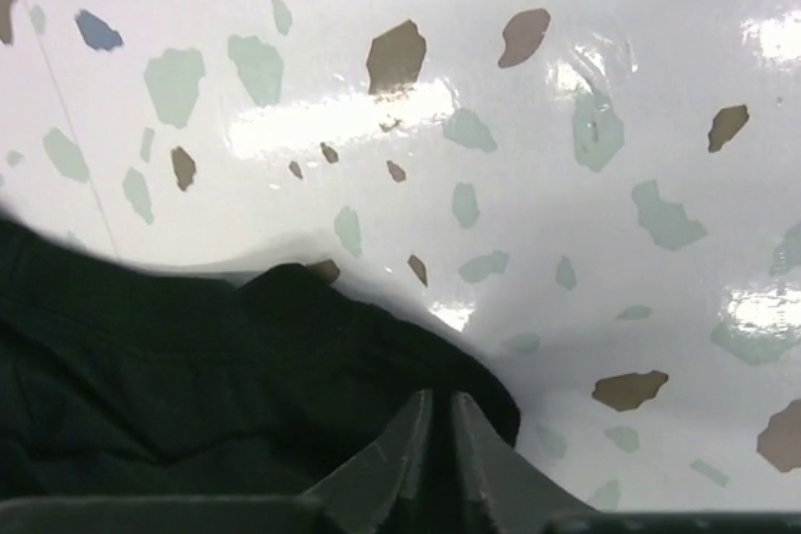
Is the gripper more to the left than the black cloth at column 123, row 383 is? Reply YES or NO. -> NO
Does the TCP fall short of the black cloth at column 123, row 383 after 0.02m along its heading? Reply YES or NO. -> YES
